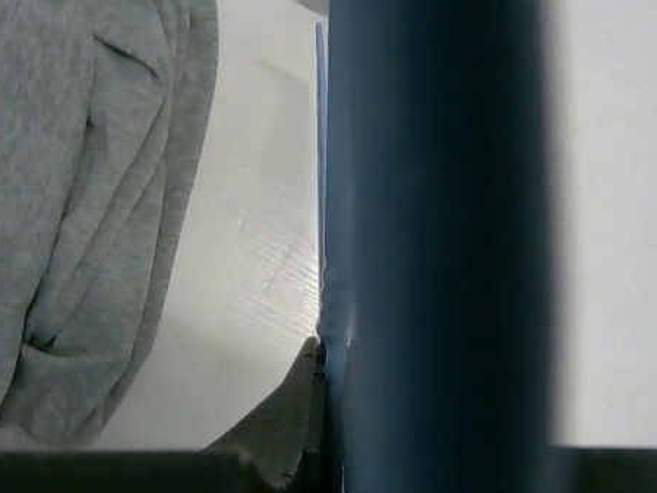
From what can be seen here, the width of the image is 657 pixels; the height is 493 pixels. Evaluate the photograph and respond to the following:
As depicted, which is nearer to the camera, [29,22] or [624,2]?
[29,22]

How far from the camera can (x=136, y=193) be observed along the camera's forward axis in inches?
11.61

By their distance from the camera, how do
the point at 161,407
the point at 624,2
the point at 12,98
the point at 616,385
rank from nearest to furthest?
the point at 12,98 → the point at 161,407 → the point at 616,385 → the point at 624,2

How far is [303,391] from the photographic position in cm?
10.0

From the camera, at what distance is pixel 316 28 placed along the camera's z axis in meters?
0.35

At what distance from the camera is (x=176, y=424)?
0.992 ft

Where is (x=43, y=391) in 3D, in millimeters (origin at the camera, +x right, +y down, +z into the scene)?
(-144, 73, 281)

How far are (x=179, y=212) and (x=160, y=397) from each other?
102 millimetres

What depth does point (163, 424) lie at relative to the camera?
11.87 inches

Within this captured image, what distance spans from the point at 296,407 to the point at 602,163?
1.080 feet

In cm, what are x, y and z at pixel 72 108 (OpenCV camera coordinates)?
(-12.7, -6.7, 27.8)

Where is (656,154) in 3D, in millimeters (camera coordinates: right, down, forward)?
(212, -60, 364)

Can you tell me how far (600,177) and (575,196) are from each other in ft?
0.07

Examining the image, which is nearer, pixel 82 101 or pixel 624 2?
pixel 82 101

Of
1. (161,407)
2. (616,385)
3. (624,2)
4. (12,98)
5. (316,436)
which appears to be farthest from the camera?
(624,2)

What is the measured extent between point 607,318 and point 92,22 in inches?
13.21

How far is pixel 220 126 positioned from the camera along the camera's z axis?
0.33m

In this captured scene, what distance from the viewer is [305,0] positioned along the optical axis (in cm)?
34.9

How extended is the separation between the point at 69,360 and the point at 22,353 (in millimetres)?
22

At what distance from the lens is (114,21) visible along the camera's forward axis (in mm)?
292

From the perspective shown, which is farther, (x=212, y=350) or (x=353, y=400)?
(x=212, y=350)

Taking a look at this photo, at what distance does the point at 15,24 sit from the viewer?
27.0cm

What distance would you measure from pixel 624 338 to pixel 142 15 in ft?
1.10
